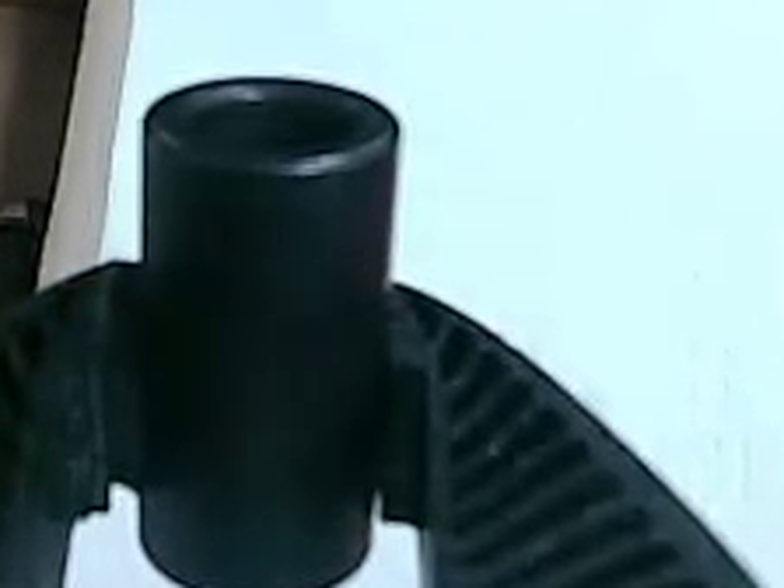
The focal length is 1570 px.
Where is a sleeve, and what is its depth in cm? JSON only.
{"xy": [274, 201], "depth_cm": 12.9}
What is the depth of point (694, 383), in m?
0.367
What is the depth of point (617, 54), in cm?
41.8
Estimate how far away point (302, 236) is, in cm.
13.0
